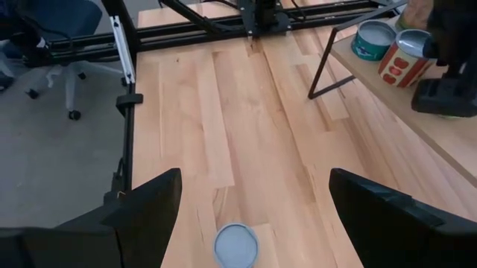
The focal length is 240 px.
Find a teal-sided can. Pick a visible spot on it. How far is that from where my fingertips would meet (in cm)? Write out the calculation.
Where the fingertips would meet: pixel (260, 176), depth ≈ 10.9 cm
Teal-sided can: pixel (375, 37), depth ≈ 39.5 cm
Forward = object depth - fingertip depth = 39.5 - 10.9 = 28.6 cm
Right of the fingertips ≈ 21.8 cm
Down from the fingertips ≈ -18.1 cm
Straight-line distance = sqrt(forward^2 + right^2 + down^2) = sqrt(28.6^2 + 21.8^2 + (-18.1)^2) = 40.3 cm
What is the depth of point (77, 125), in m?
1.557
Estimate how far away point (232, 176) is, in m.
0.464
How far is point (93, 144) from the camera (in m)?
1.480
